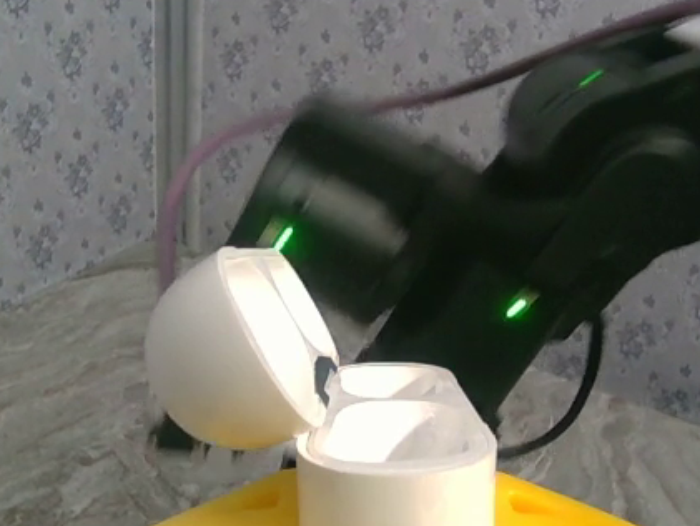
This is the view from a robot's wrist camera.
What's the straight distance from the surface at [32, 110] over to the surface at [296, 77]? 27.7 cm
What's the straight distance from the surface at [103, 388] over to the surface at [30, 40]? 33.5 cm
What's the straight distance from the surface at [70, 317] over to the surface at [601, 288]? 57.6 cm
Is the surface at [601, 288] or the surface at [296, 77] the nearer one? the surface at [601, 288]
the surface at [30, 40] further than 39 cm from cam yes
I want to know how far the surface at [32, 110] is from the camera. 64.8 cm
